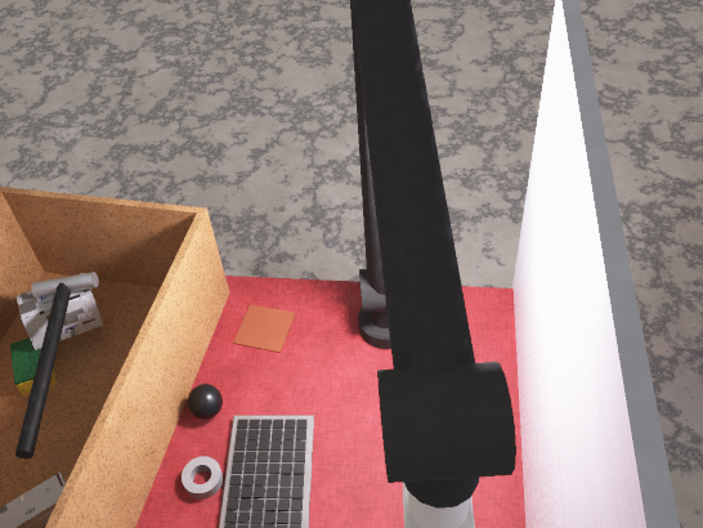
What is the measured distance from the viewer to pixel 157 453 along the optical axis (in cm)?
115.6

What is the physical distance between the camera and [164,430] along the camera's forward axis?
1170 mm

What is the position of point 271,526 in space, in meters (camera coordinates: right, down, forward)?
(-0.116, 0.374, 1.082)

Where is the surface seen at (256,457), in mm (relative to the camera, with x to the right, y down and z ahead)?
(-146, 297, 1157)

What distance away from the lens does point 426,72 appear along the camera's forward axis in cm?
287.0

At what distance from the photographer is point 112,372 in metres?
1.29

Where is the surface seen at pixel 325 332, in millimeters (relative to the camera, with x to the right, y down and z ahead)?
(-47, 120, 1325)

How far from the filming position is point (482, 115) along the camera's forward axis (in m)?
2.68

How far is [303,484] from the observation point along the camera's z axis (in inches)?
44.14

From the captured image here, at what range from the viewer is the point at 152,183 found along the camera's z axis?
2545 mm

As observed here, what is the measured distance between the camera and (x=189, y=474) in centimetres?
113.8

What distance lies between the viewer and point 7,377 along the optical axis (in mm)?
1292

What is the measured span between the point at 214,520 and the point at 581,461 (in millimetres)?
607

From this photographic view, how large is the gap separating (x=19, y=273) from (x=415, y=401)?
1.12 m

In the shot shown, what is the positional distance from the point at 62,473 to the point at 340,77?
2055 millimetres

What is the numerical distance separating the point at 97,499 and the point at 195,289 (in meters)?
0.37
